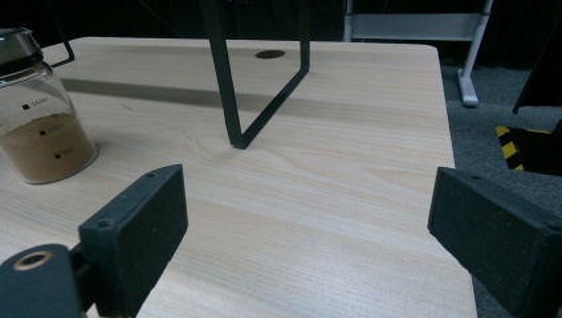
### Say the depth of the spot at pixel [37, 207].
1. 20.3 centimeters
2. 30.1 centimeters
1

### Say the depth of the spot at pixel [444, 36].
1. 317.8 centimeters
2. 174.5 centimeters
2

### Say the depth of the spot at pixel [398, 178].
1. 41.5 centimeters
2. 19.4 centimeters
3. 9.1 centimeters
2

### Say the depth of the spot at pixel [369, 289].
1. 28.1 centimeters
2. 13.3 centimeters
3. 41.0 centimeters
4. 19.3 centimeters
2

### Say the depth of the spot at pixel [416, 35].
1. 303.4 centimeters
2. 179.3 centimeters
2

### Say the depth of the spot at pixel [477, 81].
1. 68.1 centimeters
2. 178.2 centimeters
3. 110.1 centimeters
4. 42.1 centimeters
2

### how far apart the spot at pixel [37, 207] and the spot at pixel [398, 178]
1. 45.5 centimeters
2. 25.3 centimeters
2

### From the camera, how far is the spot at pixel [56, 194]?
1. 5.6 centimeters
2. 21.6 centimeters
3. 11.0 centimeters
2

